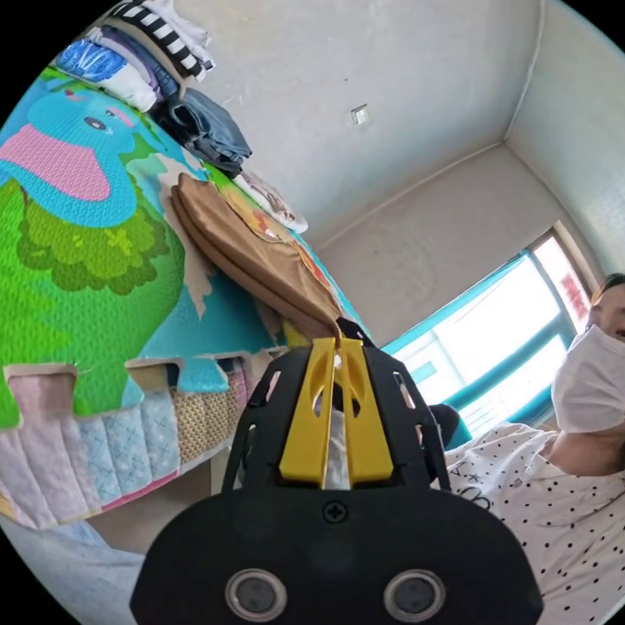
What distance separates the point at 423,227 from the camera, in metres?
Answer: 1.956
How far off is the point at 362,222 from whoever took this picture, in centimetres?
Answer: 220.7
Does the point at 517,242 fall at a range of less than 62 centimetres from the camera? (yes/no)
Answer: no
